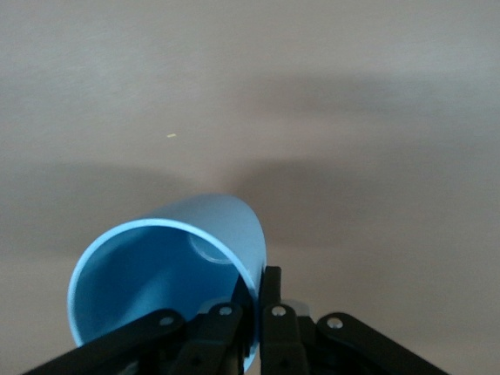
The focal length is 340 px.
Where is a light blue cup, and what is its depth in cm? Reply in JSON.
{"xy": [166, 276], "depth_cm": 19.2}
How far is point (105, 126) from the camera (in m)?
0.261
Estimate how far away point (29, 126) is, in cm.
25.3
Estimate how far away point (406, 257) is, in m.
0.326
